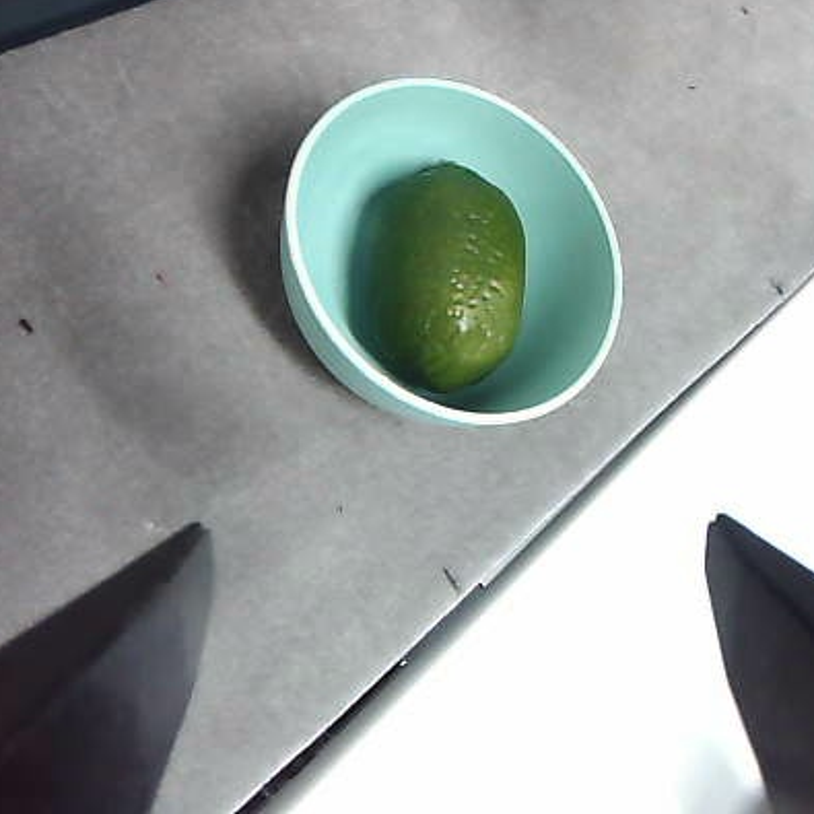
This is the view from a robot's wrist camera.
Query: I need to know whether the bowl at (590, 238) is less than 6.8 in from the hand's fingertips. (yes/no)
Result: no
